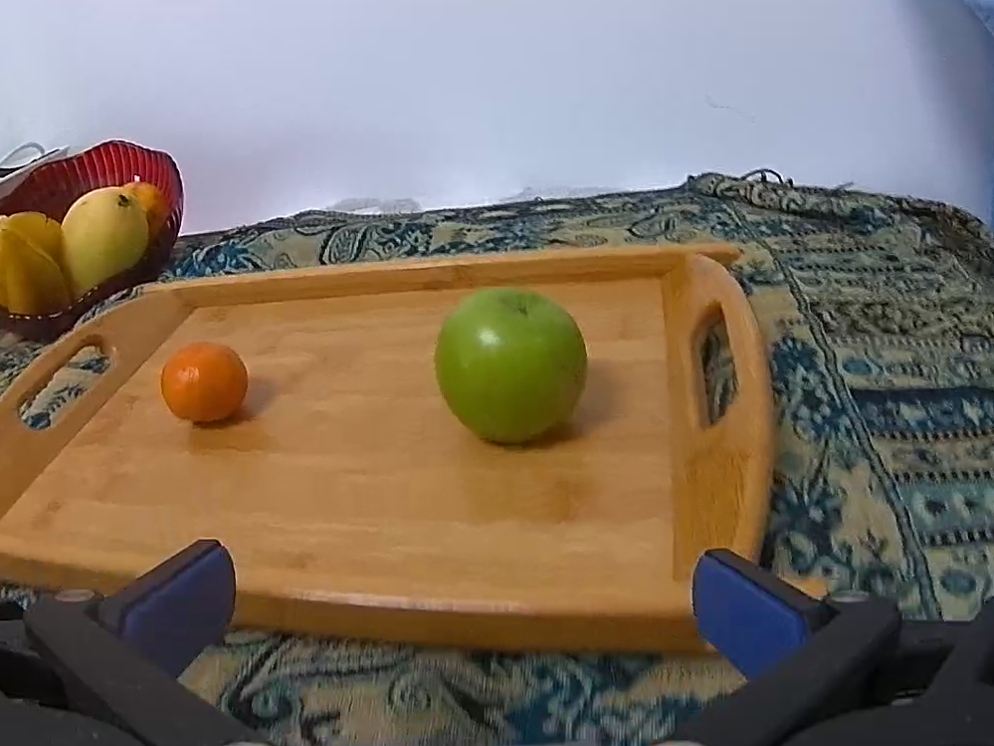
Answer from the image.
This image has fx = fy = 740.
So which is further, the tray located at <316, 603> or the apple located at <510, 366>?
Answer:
The apple is more distant.
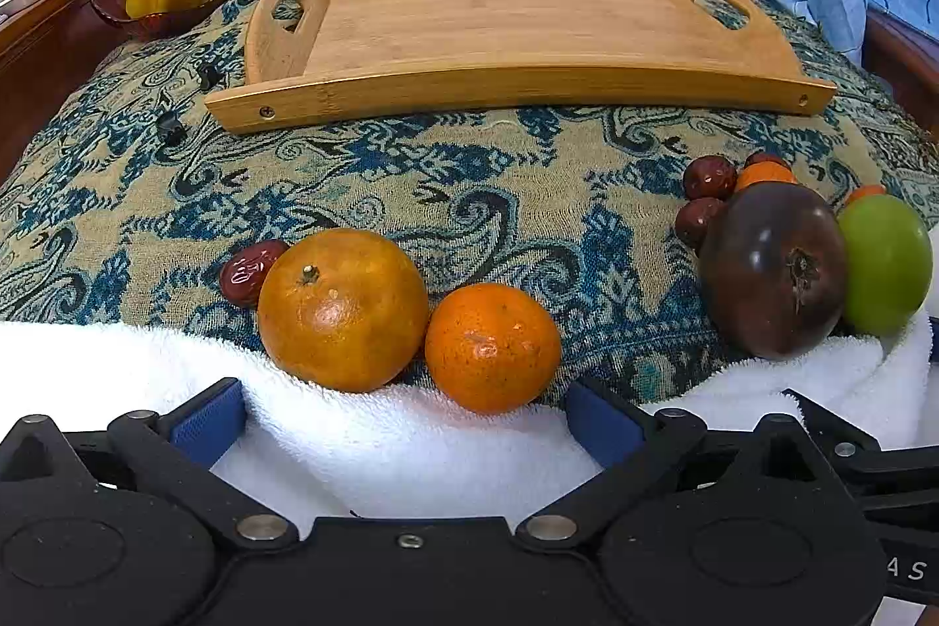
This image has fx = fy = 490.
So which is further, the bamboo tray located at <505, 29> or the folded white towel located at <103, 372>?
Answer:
The bamboo tray is more distant.
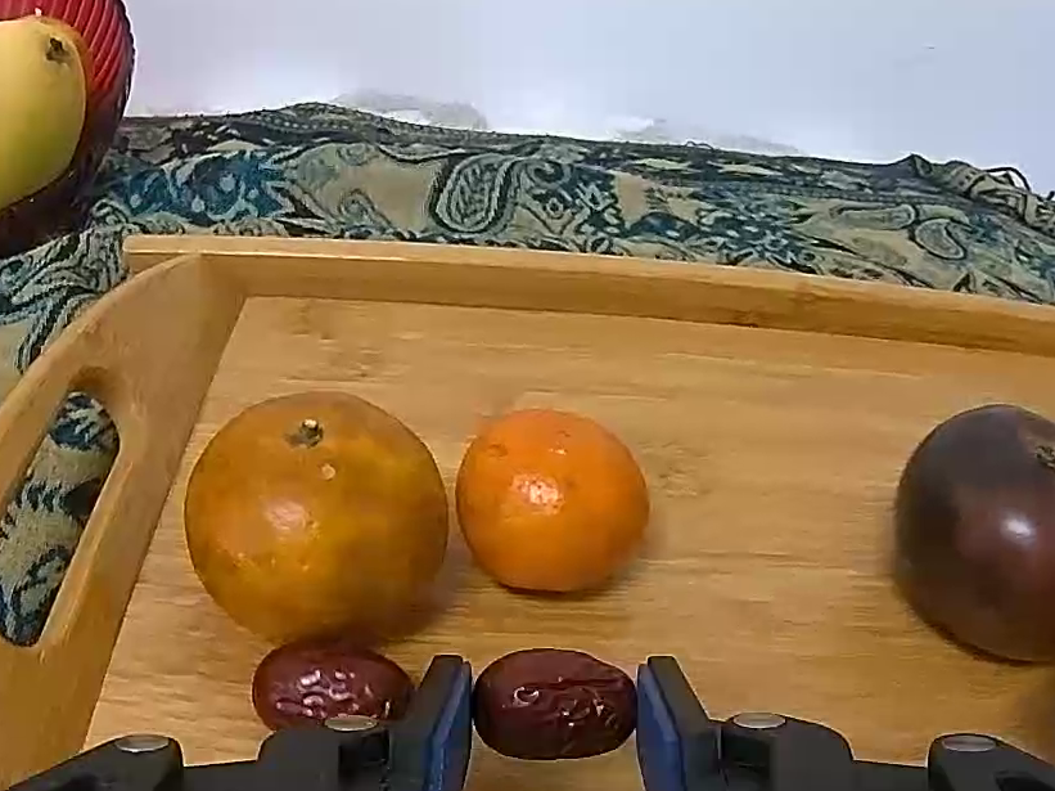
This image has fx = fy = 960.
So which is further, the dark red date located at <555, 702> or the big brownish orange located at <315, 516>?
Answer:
The big brownish orange is more distant.
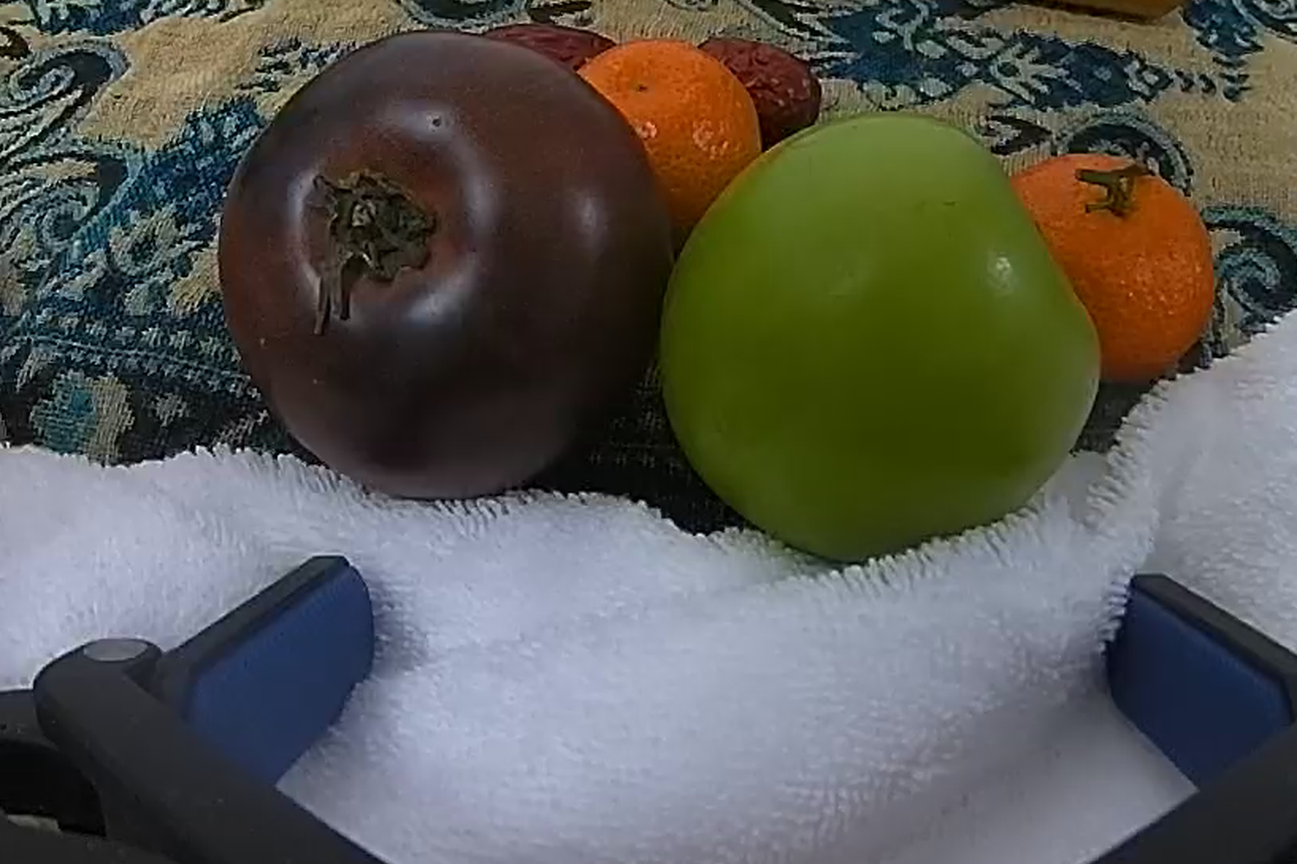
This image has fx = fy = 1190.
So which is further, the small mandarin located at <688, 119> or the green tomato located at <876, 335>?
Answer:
The small mandarin is more distant.
